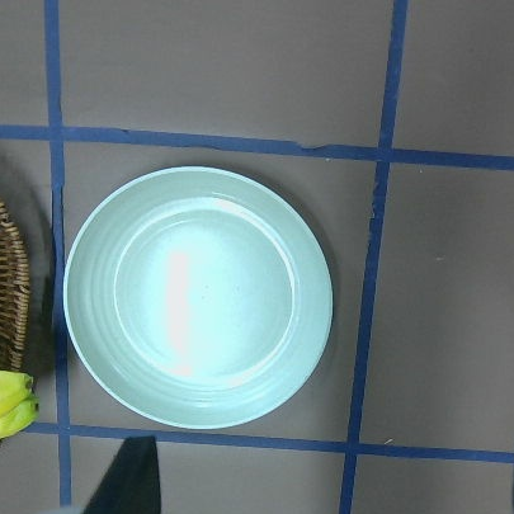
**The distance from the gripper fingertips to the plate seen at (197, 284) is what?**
Looks like 307 mm.

